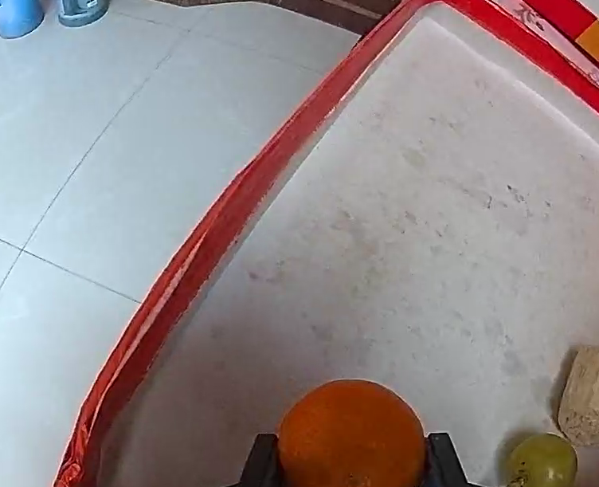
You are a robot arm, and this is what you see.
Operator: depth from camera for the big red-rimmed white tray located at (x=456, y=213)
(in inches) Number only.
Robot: 7.8
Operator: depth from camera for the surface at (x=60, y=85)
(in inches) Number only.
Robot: 46.0
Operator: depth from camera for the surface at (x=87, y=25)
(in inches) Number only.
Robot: 50.9
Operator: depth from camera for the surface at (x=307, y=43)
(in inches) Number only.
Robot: 53.4
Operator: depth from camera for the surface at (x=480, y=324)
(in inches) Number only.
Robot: 7.0
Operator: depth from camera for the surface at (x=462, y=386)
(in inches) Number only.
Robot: 6.5
